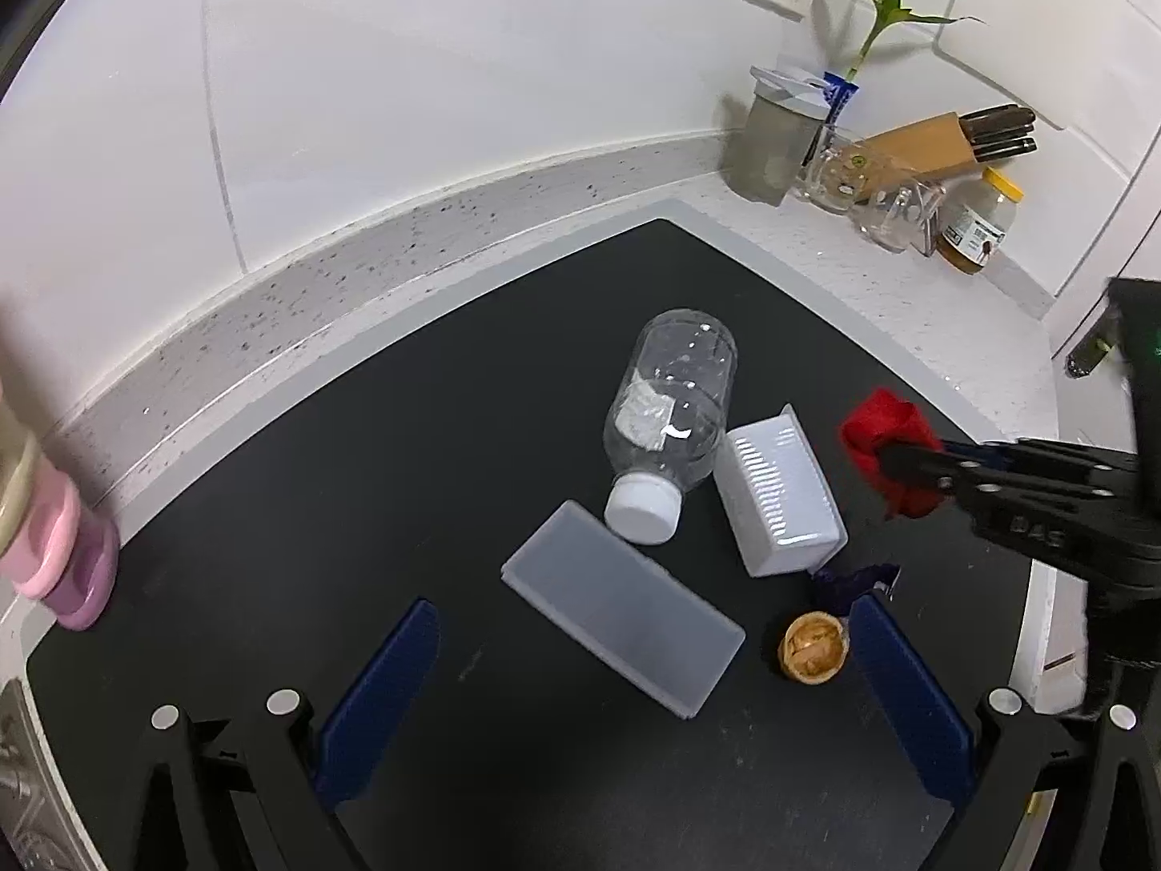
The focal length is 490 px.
Direction check: does moving the flat translucent lid to the crumpled dark blue wrapper mean going left or right in the image?
Right.

Using the flat translucent lid as the anchor, say whether the knife block located at (929, 150) is right or left of it in the image.
Right.

Would a robot that picked up the white plastic tub located at (777, 493) and carried it to the knife block located at (929, 150) need to move it farther from the camera or closer to the camera?
Farther.

With respect to the picture, does the knife block located at (929, 150) head down or up to reach the flat translucent lid?
Down.

